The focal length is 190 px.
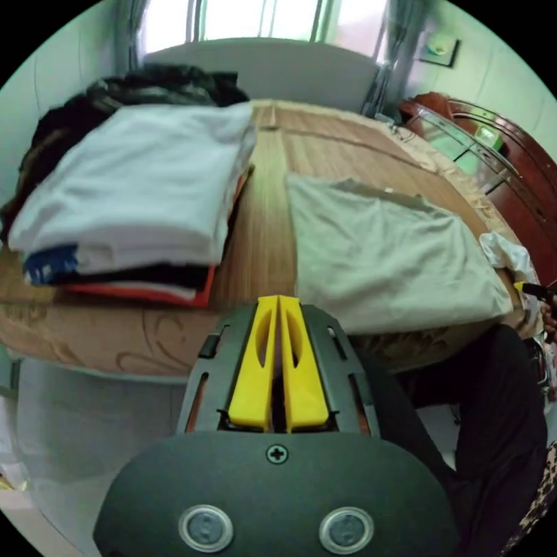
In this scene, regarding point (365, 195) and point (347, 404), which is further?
point (365, 195)

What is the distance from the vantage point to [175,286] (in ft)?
0.634

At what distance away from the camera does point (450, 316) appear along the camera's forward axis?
0.291 m

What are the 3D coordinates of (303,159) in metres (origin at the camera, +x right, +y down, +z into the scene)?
(0.080, -0.388, 0.570)

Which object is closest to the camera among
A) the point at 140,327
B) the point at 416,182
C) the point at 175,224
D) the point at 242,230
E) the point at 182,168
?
the point at 175,224

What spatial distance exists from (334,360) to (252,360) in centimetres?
3.6

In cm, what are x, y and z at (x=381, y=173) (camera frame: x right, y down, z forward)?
(37.9, -39.9, 61.4)

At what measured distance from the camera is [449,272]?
35.2cm

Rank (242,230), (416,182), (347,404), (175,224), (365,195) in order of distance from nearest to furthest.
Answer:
(347,404) → (175,224) → (242,230) → (365,195) → (416,182)

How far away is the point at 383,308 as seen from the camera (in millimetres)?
281

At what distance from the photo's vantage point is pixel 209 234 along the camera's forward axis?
0.539 feet

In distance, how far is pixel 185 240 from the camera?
0.523 feet

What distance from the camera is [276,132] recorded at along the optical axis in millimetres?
710

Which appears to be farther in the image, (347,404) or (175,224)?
(175,224)

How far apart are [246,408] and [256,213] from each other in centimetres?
36.9

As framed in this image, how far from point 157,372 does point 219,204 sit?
12.04 inches

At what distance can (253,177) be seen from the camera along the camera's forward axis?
46.7 centimetres

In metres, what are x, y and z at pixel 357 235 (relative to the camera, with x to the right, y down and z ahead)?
(0.152, -0.086, 0.356)

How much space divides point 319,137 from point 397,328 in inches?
33.65

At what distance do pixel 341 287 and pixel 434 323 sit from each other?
0.679 feet

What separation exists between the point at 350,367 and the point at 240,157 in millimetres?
328

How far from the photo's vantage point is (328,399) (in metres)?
0.061

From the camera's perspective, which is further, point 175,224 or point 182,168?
point 182,168
